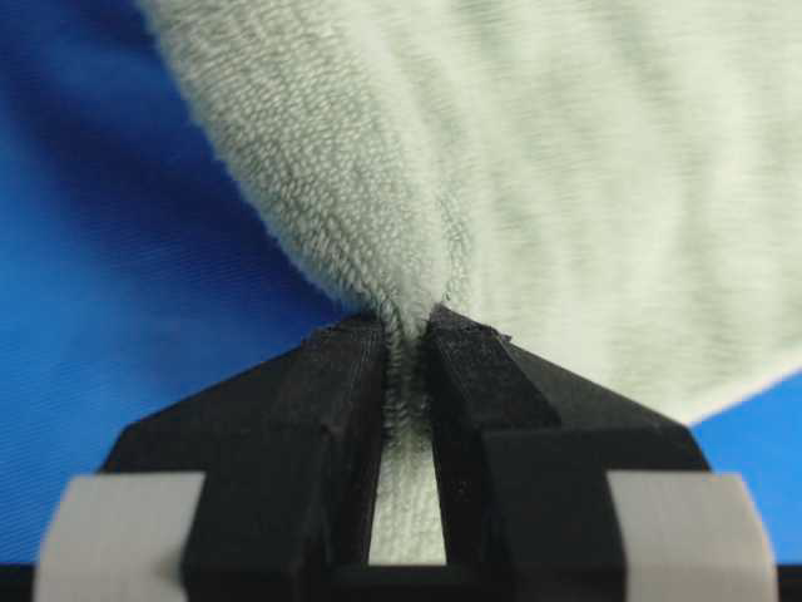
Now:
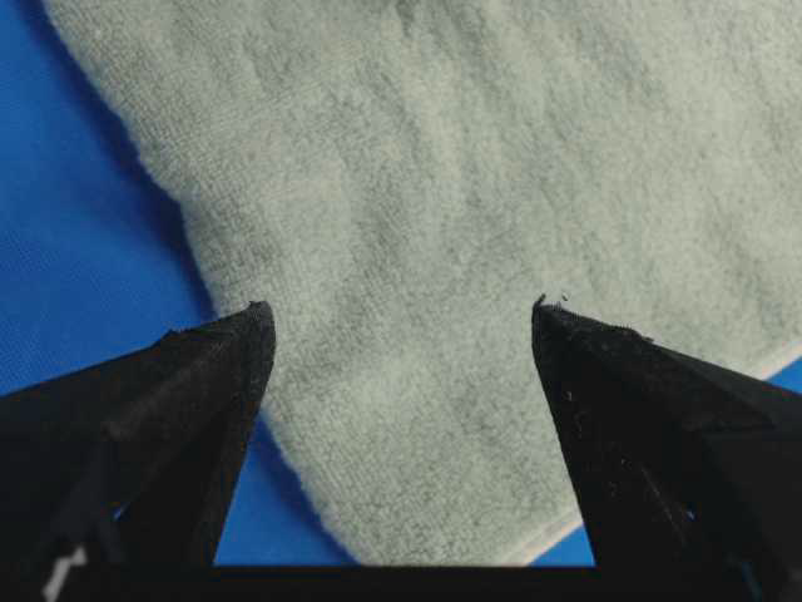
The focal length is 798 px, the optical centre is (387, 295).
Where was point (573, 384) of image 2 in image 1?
on the gripper
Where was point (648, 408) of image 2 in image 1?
on the gripper
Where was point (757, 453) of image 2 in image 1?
on the gripper
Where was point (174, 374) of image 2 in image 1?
on the gripper
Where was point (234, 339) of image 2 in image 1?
on the gripper
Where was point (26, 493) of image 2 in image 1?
on the gripper
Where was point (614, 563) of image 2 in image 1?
on the gripper
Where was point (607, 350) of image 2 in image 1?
on the gripper
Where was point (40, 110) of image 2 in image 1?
out of view
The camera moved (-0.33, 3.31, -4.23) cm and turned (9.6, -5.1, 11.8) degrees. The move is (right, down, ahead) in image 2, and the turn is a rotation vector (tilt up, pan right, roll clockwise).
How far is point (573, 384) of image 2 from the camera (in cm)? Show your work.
Match in image 1: it moves with the camera, so can't triangulate
Depth ~ 14.2 cm
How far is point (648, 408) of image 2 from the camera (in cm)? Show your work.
Match in image 1: it moves with the camera, so can't triangulate
Depth ~ 11.0 cm
